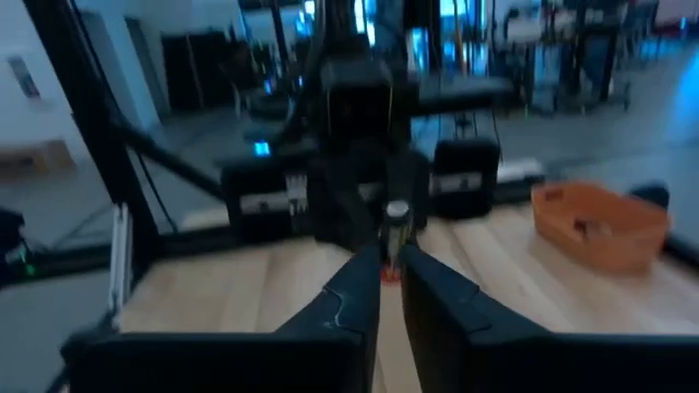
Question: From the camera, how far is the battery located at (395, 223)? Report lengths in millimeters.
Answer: Approximately 157 millimeters.

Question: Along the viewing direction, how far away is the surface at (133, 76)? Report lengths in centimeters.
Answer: I'd estimate 521.7 centimeters.

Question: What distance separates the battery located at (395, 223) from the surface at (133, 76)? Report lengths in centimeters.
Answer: Roughly 629.4 centimeters.

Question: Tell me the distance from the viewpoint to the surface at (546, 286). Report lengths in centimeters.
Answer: About 42.4 centimeters from the camera.

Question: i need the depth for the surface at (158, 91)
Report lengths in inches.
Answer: Around 213.6 inches.

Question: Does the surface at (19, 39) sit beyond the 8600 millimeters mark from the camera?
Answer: nope

